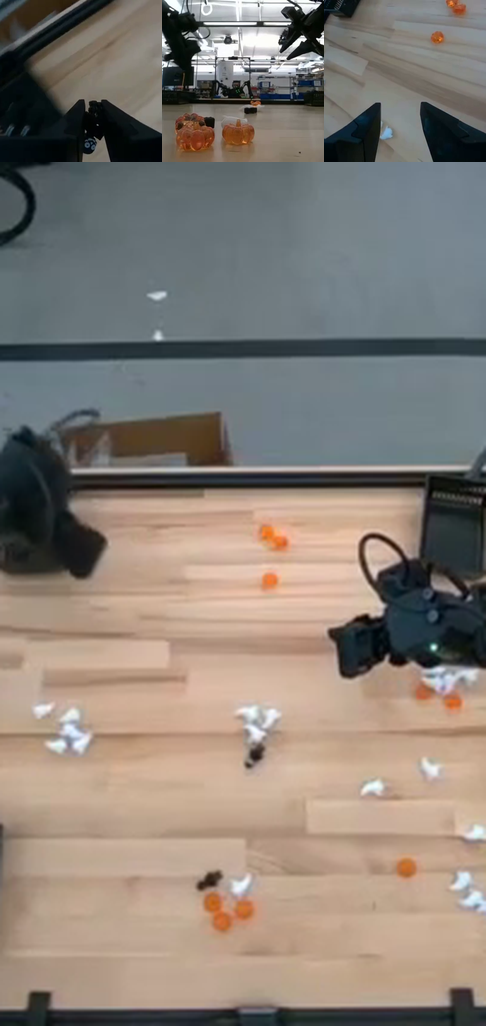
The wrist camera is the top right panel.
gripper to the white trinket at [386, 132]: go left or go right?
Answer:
left
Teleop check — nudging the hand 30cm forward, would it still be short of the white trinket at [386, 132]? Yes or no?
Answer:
No.
